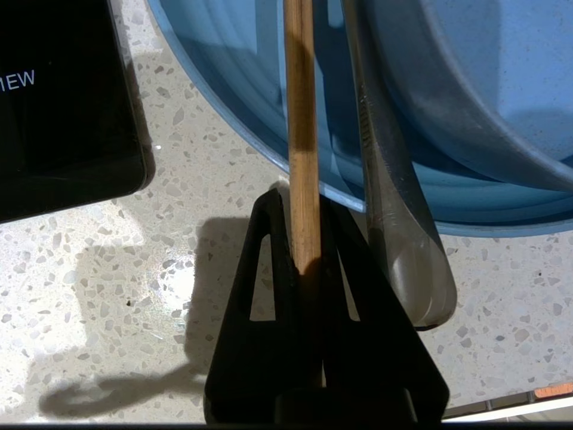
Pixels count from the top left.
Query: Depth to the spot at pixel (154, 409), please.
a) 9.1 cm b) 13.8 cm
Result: b
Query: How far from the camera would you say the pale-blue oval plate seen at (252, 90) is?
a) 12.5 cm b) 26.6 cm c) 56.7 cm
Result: a
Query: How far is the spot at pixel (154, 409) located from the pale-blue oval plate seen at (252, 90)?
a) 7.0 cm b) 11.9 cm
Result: b
